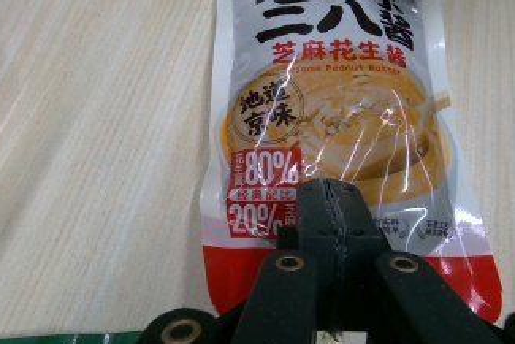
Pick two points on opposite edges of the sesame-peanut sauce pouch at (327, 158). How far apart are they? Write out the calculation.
Real span ≈ 8.9 cm
Edges: (211, 158), (461, 158)
Span in the image = 461 - 211 = 250 px
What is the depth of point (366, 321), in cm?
7.4
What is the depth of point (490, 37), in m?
0.153
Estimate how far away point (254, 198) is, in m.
0.101
